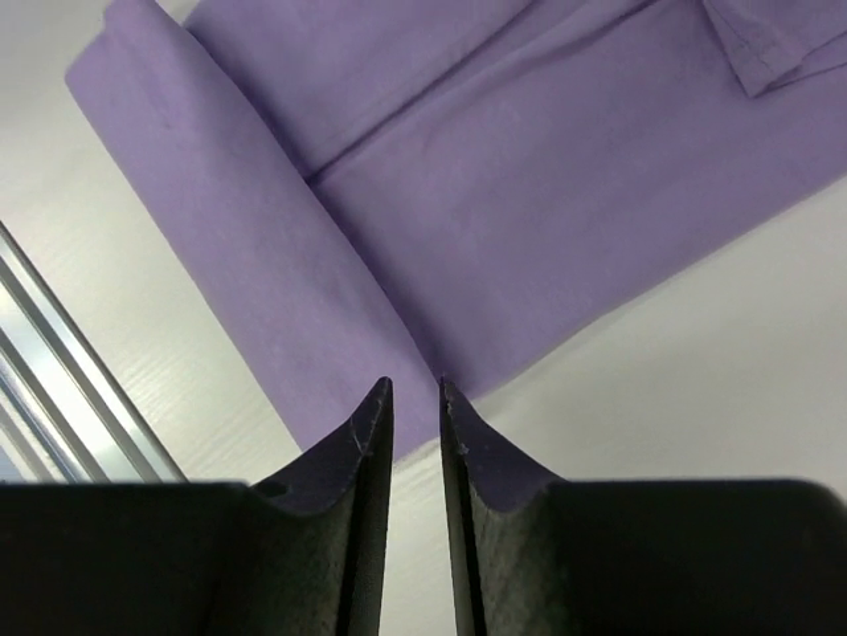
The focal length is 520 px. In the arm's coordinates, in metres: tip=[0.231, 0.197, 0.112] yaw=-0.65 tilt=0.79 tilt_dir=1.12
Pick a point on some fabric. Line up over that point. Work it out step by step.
Fabric: at (406, 191)
Where the gripper would land: (458, 343)
Gap right in the picture ≈ -0.024 m
Gap up in the picture ≈ 0.072 m
Picture right, in the arm's axes = (cos(yaw), sin(yaw)) = (cos(-0.65), sin(-0.65)) = (0.796, -0.605)
Picture up, in the arm's axes = (-sin(yaw), cos(yaw)) = (0.605, 0.796)
Move = gap right * picture right + gap up * picture up = -0.024 * (0.796, -0.605) + 0.072 * (0.605, 0.796) = (0.024, 0.072) m
Goal = tip + move = (0.231, 0.197) + (0.024, 0.072) = (0.255, 0.269) m
Distance to move = sqrt(0.024^2 + 0.072^2) = 0.076 m
Lined up before moving (within 0.02 m)? 0.076 >= 0.02, so no
